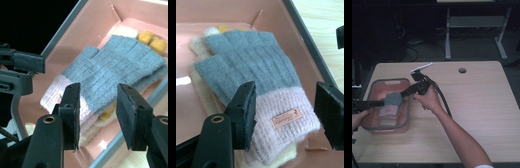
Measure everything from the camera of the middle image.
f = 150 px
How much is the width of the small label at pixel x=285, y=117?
1.0 cm.
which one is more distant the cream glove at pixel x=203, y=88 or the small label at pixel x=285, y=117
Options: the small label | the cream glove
the cream glove
